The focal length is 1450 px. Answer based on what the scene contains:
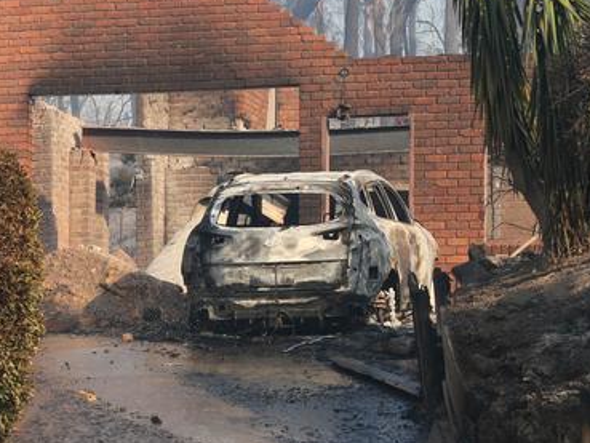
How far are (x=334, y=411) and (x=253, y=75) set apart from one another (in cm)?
874

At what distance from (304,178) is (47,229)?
38.9 feet

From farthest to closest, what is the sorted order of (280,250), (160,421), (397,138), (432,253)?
(397,138)
(432,253)
(280,250)
(160,421)

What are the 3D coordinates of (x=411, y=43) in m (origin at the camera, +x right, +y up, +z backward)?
(4.82, 7.33, -59.57)

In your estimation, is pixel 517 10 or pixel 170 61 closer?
pixel 517 10

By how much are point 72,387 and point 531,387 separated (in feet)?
13.3

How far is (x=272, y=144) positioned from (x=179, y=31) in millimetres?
3593

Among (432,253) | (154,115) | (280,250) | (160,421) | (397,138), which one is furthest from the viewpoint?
(154,115)

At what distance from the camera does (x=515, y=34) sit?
11.0 m

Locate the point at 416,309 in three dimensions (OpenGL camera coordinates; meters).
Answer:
(0.93, -0.67, -11.16)

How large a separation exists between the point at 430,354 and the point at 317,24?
2273 inches

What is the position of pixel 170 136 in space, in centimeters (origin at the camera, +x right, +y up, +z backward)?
(-201, 137, -2329)

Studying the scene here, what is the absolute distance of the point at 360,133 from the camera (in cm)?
2057

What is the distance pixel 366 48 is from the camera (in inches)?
2330

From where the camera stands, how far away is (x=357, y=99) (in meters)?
18.8

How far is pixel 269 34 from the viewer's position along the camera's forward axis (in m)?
19.0

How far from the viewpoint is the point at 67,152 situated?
27.5m

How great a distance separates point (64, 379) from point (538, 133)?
4402mm

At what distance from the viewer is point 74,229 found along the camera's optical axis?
26887 millimetres

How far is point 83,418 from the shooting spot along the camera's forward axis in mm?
10587

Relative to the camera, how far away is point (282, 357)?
43.0ft

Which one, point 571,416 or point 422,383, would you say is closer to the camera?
point 571,416

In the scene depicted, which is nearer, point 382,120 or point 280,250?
point 280,250
